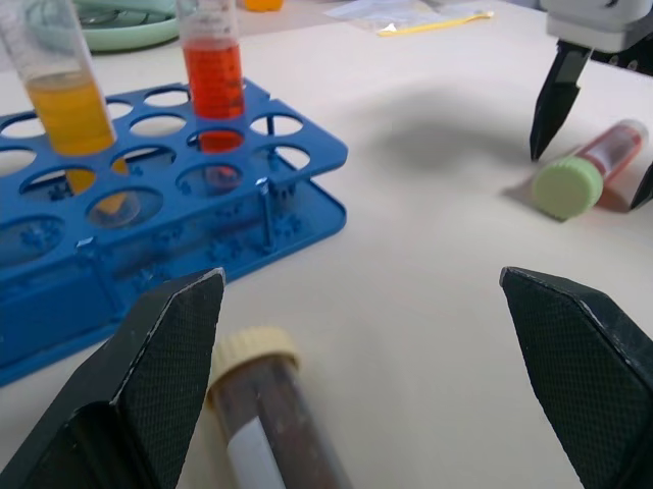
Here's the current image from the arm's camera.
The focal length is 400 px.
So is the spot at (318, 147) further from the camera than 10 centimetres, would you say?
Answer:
yep
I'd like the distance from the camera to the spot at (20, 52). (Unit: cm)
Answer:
~15.6 centimetres
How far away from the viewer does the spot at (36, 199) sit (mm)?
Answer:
~179 millimetres
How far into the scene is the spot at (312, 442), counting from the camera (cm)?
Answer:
~11.3 centimetres
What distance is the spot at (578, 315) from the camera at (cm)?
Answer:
~7.1 centimetres
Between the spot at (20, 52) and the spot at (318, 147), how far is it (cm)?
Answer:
~12.5 centimetres
